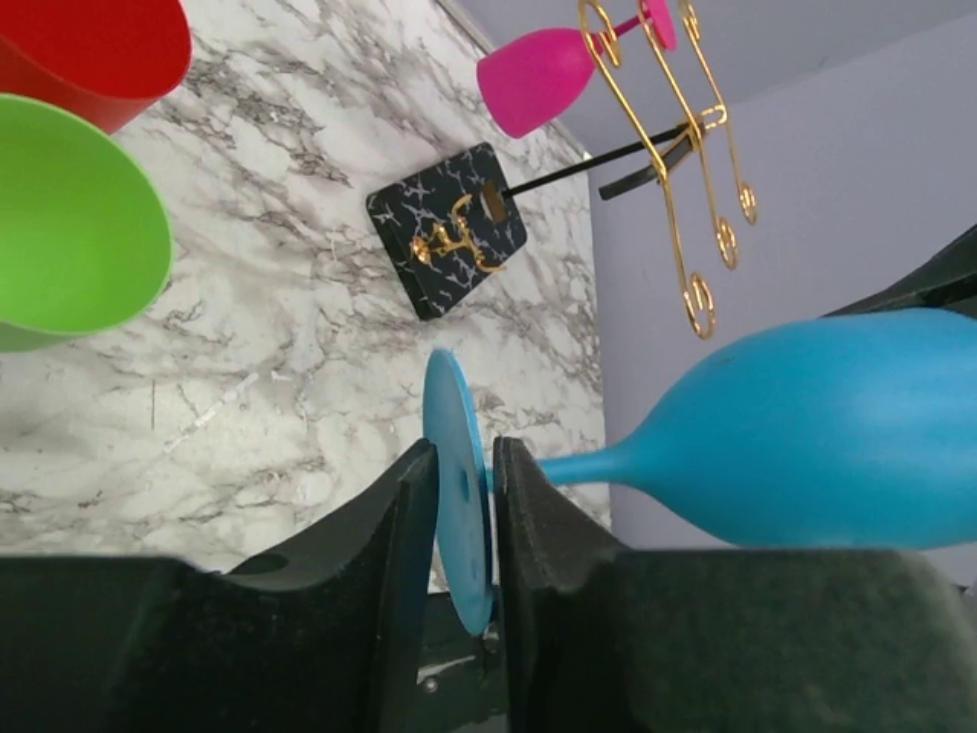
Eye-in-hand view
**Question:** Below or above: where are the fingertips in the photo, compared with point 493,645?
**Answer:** above

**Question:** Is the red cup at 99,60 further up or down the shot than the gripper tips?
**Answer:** up

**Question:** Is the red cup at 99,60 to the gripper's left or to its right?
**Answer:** left

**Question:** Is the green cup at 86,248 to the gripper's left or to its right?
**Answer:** left

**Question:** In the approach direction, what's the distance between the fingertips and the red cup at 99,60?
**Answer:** roughly 19.4 cm

